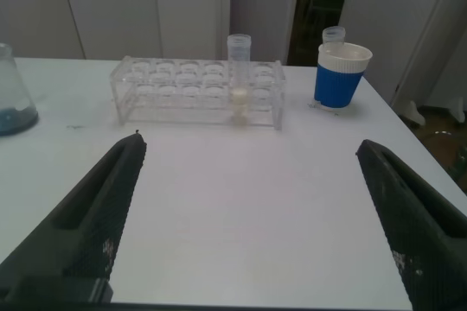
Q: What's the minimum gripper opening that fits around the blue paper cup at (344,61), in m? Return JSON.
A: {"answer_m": 0.064}
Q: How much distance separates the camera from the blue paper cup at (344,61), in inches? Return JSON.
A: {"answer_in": 15.6}
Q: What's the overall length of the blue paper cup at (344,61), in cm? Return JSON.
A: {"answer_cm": 9.8}
